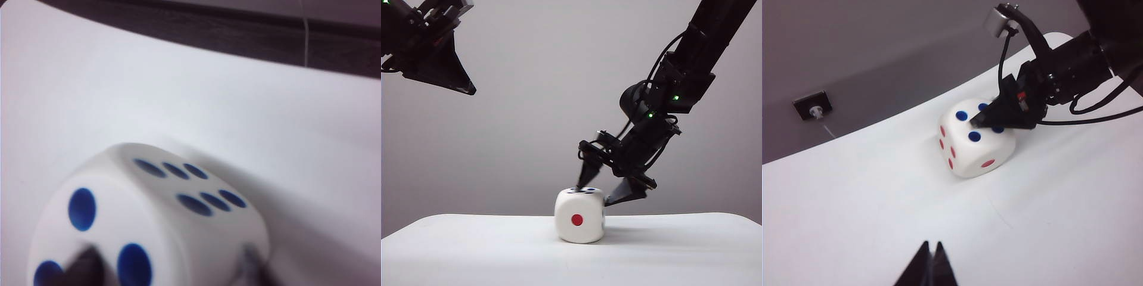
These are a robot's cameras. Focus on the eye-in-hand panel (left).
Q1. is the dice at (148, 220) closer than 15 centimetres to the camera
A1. yes

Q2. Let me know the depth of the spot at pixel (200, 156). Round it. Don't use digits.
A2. eighteen centimetres

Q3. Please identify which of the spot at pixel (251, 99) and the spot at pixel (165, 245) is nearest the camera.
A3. the spot at pixel (165, 245)

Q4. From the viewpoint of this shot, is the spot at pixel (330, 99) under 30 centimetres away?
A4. yes

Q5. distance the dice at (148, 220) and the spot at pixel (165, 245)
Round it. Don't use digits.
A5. one centimetre

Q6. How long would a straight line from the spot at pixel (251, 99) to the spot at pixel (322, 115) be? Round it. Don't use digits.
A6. four centimetres

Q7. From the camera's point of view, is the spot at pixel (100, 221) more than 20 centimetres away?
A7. no

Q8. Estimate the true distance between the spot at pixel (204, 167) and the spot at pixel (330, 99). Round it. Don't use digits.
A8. nine centimetres

